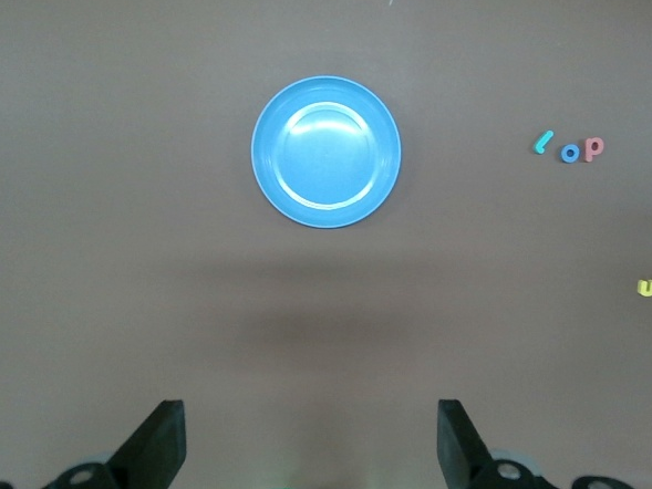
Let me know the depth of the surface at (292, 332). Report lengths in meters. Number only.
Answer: 0.640
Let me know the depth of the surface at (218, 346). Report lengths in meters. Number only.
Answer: 0.645
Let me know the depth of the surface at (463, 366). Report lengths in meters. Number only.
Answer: 0.651
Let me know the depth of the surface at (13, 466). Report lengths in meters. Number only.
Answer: 0.684
